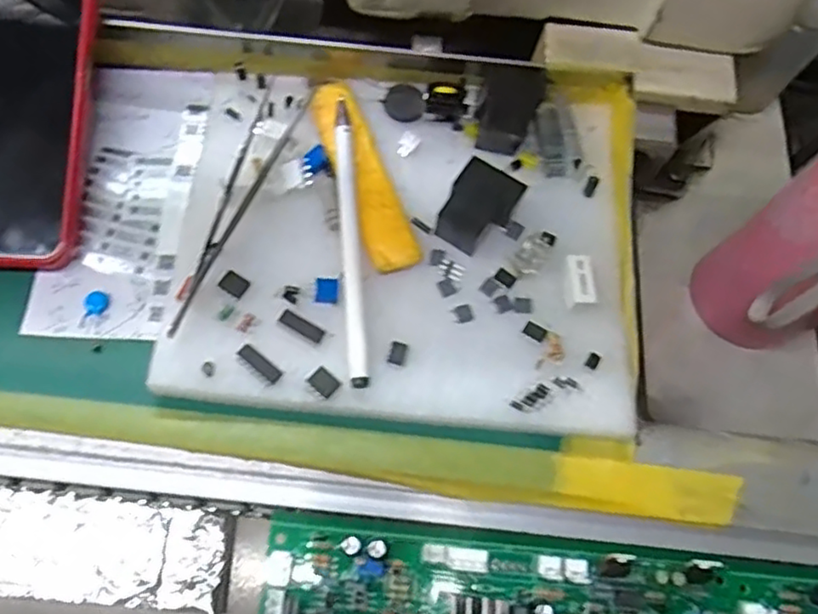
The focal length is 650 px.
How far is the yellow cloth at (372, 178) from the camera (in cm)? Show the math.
Opposite edges: (323, 84), (401, 269)
True size parallel to the image plane ≈ 8.8 cm
Size in pixels = sqrt((401 - 323)^2 + (269 - 84)^2) = 201 px
Depth = focal length * true size / size in pixels = 650 * 8.8 / 201 = 28.5 cm
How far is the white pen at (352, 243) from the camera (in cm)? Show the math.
Opposite edges: (341, 100), (358, 388)
True size parallel to the image plane ≈ 12.0 cm
Size in pixels = sqrt((358 - 341)^2 + (388 - 100)^2) = 289 px
Depth = focal length * true size / size in pixels = 650 * 12.0 / 289 = 27.0 cm
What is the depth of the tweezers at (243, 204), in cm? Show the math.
Opposite edges: (310, 89), (165, 335)
True size parallel to the image plane ≈ 12.0 cm
Size in pixels = sqrt((310 - 165)^2 + (335 - 89)^2) = 286 px
Depth = focal length * true size / size in pixels = 650 * 12.0 / 286 = 27.3 cm
